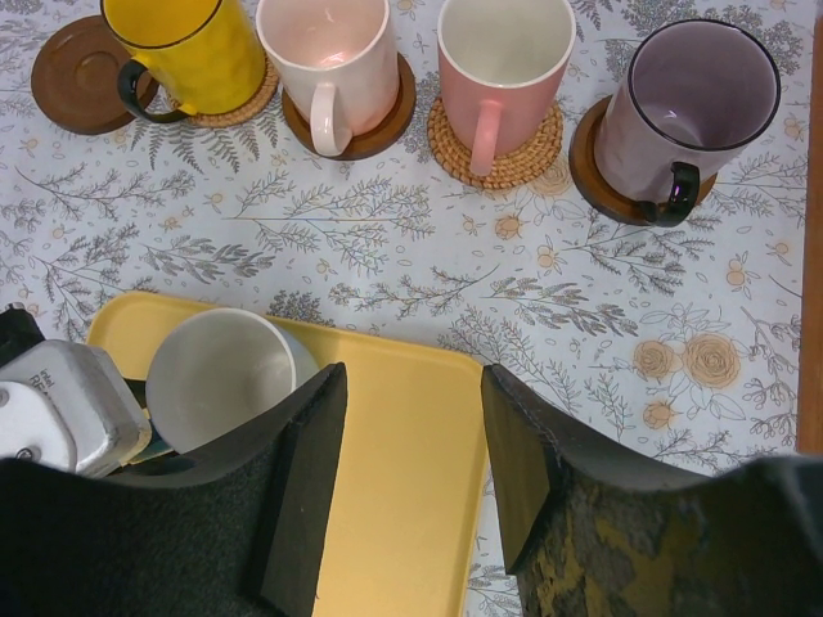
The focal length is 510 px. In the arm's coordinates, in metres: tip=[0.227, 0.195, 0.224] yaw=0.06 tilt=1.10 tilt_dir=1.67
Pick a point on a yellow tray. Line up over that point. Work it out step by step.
Yellow tray: pixel (413, 453)
Where the gripper would land: (440, 407)
Gap right in the image ≈ -0.020 m
Gap up in the image ≈ -0.031 m
Image right, in the arm's axes = (cos(yaw), sin(yaw)) = (cos(0.06), sin(0.06)) = (0.998, 0.060)
Image up, in the arm's axes = (-sin(yaw), cos(yaw)) = (-0.060, 0.998)
Move = gap right * image right + gap up * image up = -0.020 * (0.998, 0.060) + (-0.031) * (-0.060, 0.998) = (-0.018, -0.032) m
Goal = tip + move = (0.227, 0.195) + (-0.018, -0.032) = (0.209, 0.163) m
Distance to move = sqrt((-0.018)^2 + (-0.032)^2) = 0.037 m
Lined up to begin with (within 0.02 m)? 0.037 >= 0.02, so no
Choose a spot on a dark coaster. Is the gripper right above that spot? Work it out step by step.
Dark coaster: pixel (373, 142)
Where the gripper would land: (440, 407)
Gap right in the image ≈ -0.049 m
Gap up in the image ≈ 0.204 m
Image right, in the arm's axes = (cos(yaw), sin(yaw)) = (cos(0.06), sin(0.06)) = (0.998, 0.060)
Image up, in the arm's axes = (-sin(yaw), cos(yaw)) = (-0.060, 0.998)
Move = gap right * image right + gap up * image up = -0.049 * (0.998, 0.060) + 0.204 * (-0.060, 0.998) = (-0.061, 0.201) m
Goal = tip + move = (0.227, 0.195) + (-0.061, 0.201) = (0.166, 0.396) m
Distance to move = sqrt((-0.061)^2 + 0.201^2) = 0.210 m
Lined up (within 0.02 m)? 0.210 >= 0.02, so no
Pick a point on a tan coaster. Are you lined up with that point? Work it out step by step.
Tan coaster: pixel (521, 166)
Where the gripper would land: (440, 407)
Gap right in the image ≈ 0.065 m
Gap up in the image ≈ 0.182 m
Image right, in the arm's axes = (cos(yaw), sin(yaw)) = (cos(0.06), sin(0.06)) = (0.998, 0.060)
Image up, in the arm's axes = (-sin(yaw), cos(yaw)) = (-0.060, 0.998)
Move = gap right * image right + gap up * image up = 0.065 * (0.998, 0.060) + 0.182 * (-0.060, 0.998) = (0.054, 0.186) m
Goal = tip + move = (0.227, 0.195) + (0.054, 0.186) = (0.281, 0.381) m
Distance to move = sqrt(0.054^2 + 0.186^2) = 0.194 m
Lined up (within 0.02 m)? 0.194 >= 0.02, so no
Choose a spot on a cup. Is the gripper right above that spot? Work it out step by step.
Cup: pixel (332, 48)
Where the gripper would land: (440, 407)
Gap right in the image ≈ -0.075 m
Gap up in the image ≈ 0.262 m
Image right, in the arm's axes = (cos(yaw), sin(yaw)) = (cos(0.06), sin(0.06)) = (0.998, 0.060)
Image up, in the arm's axes = (-sin(yaw), cos(yaw)) = (-0.060, 0.998)
Move = gap right * image right + gap up * image up = -0.075 * (0.998, 0.060) + 0.262 * (-0.060, 0.998) = (-0.091, 0.257) m
Goal = tip + move = (0.227, 0.195) + (-0.091, 0.257) = (0.136, 0.452) m
Distance to move = sqrt((-0.091)^2 + 0.257^2) = 0.273 m
Lined up (within 0.02 m)? 0.273 >= 0.02, so no
